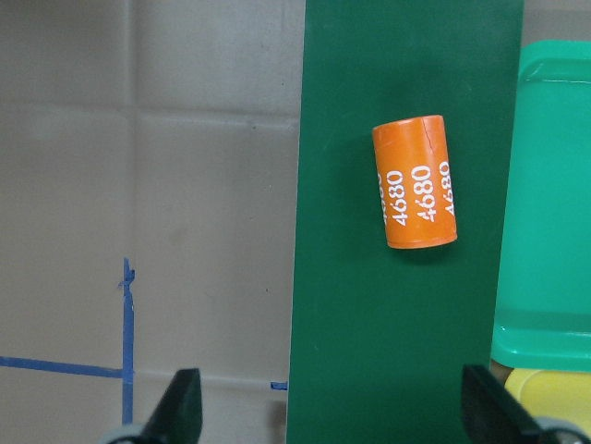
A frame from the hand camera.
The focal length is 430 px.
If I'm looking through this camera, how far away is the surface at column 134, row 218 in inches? 15.4 inches
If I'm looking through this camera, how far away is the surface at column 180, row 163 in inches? 15.1 inches
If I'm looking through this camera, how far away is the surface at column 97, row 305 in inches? 15.9 inches
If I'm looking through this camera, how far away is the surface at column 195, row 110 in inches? 14.9 inches
